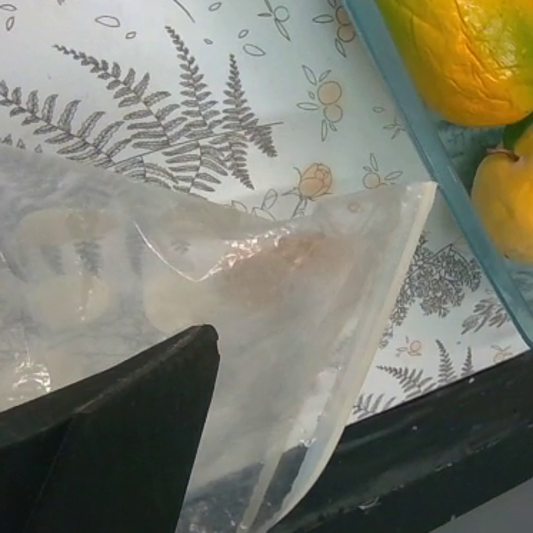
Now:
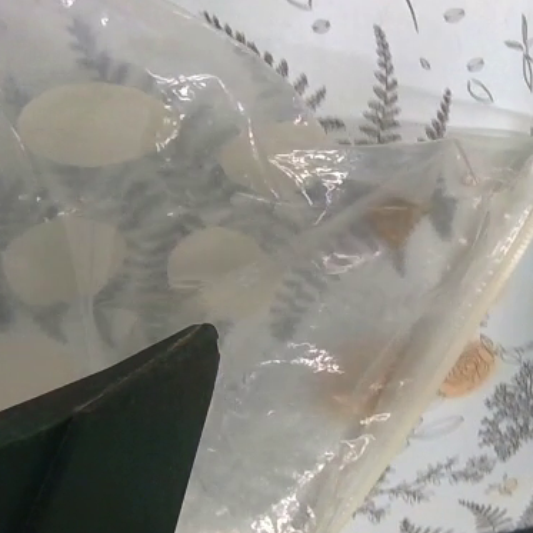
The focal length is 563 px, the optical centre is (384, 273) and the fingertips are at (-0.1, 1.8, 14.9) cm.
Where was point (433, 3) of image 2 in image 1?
[198, 2]
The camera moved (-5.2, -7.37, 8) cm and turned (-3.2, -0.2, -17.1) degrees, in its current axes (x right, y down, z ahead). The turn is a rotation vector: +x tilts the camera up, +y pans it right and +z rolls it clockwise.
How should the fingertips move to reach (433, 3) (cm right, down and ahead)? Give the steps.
Same point in image 1: (198, 2)
Lens distortion: small
With the camera's turn undone = (198, 2) rotated by (3.2, 0.2, 17.1) degrees = (290, -82)
Shift in x = 290 - 433 = -143 px
Pixels from centre = 290 - 384 = -94 px
Depth = (focal length * move right - pixels from centre * move ahead) / shift = (563 * (-5.2) - (-94) * 8) / (-143) = (-2927.6 - (-752)) / (-143) = -2175.6 / (-143) = 15.2 cm
Right of the camera = (x - centre x) * depth / focal length = (433 - 384) * 15.2 / 563 = 1.3 cm
Down from the camera = (y - centre y) * depth / focal length = (3 - 273) * 15.2 / 563 = -7.3 cm
From the fingertips = (right, down, depth) - fingertips = (1.3, -7.3, 15.2) - (-0.1, 1.8, 14.9) = (1.4, -9.1, 0.3) cm
Between the fingers? no
